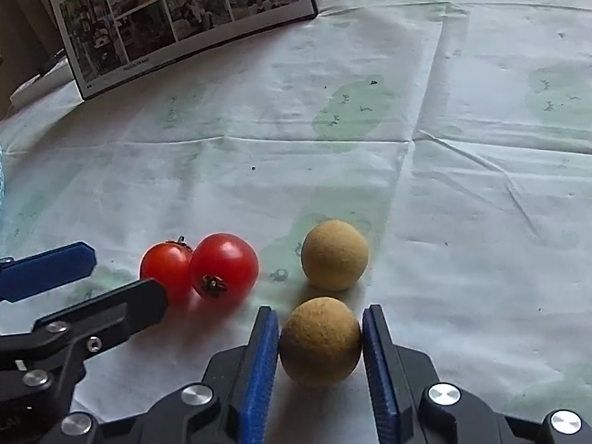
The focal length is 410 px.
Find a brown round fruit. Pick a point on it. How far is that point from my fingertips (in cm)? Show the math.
Where the fingertips would meet: at (323, 327), depth ≈ 12.9 cm
Brown round fruit: at (321, 331), depth ≈ 11.2 cm
Forward = object depth - fingertip depth = 11.2 - 12.9 = -1.7 cm
Right of the fingertips ≈ -0.1 cm
Down from the fingertips ≈ -0.3 cm
Total distance = √(forward² + right² + down²) = √((-1.7)² + (-0.1)² + (-0.3)²) = 1.7 cm
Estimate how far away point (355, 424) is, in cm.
11.9
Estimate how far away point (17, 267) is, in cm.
15.0
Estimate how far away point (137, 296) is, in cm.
13.3
